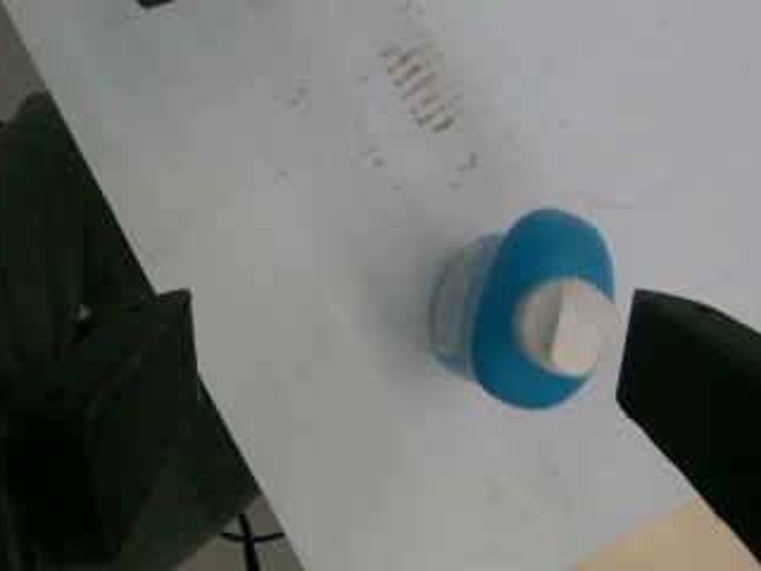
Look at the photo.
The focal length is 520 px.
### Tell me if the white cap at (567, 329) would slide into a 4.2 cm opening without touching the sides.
yes

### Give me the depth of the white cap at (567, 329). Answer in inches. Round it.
7 in

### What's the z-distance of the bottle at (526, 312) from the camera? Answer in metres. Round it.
0.18 m

